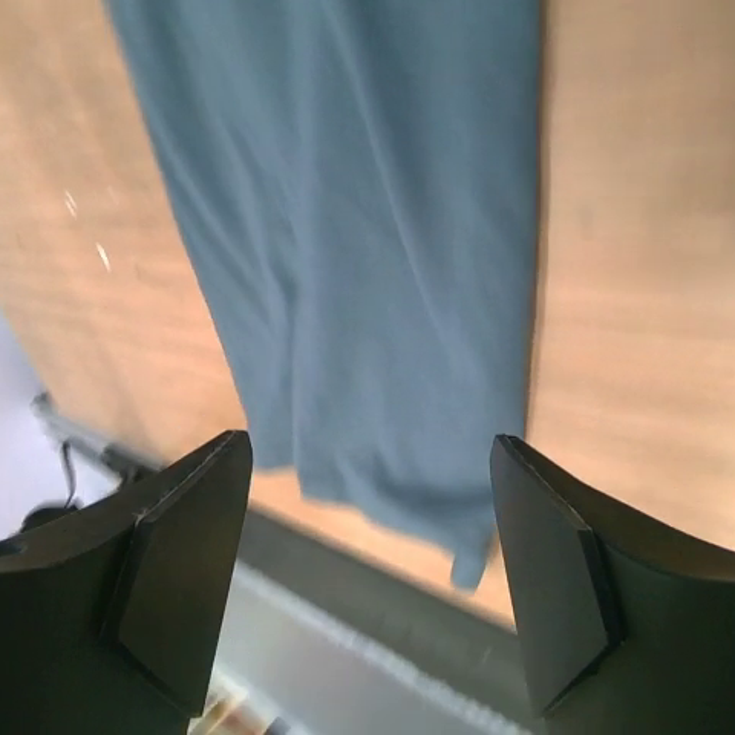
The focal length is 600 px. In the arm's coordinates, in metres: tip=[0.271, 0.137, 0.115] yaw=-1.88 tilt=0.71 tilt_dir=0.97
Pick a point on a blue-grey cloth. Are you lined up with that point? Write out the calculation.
Blue-grey cloth: pixel (343, 144)
Where the gripper would land if lowered vertically: (561, 273)
Offset right in the image ≈ -0.101 m
Offset up in the image ≈ 0.023 m
Image right, in the arm's axes = (cos(yaw), sin(yaw)) = (cos(-1.88), sin(-1.88)) = (-0.304, -0.953)
Image up, in the arm's axes = (-sin(yaw), cos(yaw)) = (0.953, -0.304)
Move = offset right × image right + offset up × image up = -0.101 × (-0.304, -0.953) + 0.023 × (0.953, -0.304) = (0.053, 0.089) m
Target = tip + move = (0.271, 0.137) + (0.053, 0.089) = (0.324, 0.226) m
Length of the move = √(0.053² + 0.089²) = 0.104 m
Lined up (within 0.02 m)? 0.104 ≥ 0.02, so no
